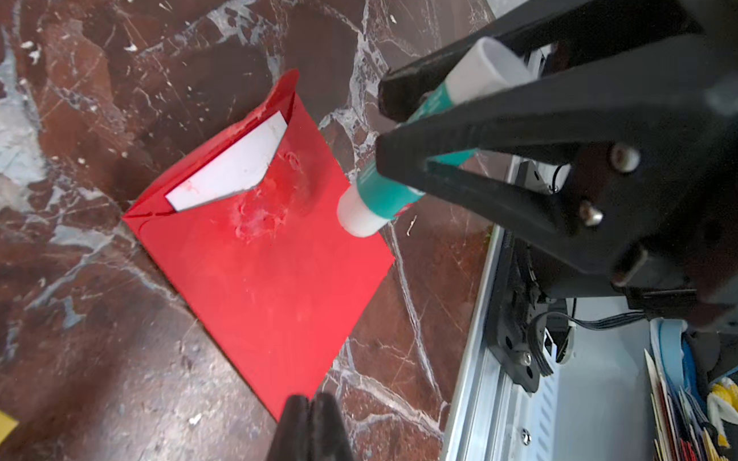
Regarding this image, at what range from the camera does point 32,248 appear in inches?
4.25

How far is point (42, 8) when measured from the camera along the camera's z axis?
4.57 inches

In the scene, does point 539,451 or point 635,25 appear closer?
point 635,25

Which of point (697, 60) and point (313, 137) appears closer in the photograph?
point (697, 60)

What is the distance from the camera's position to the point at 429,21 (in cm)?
33.5

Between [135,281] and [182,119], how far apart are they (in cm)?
6.6

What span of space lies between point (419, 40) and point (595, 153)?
0.775 ft

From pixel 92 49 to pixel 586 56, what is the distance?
0.172 metres

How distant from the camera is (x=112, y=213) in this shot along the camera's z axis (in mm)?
127

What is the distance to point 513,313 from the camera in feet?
1.067

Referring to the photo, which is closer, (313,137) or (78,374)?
(78,374)

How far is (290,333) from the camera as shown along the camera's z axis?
0.579 ft

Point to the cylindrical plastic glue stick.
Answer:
(388,193)

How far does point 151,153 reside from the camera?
0.140m

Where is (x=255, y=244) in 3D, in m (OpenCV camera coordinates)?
(-0.051, 0.006, 0.165)

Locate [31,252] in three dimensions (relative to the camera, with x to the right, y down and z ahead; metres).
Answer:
(-0.107, 0.007, 0.108)

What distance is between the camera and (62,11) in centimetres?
12.1

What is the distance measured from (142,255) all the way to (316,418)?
0.091 meters
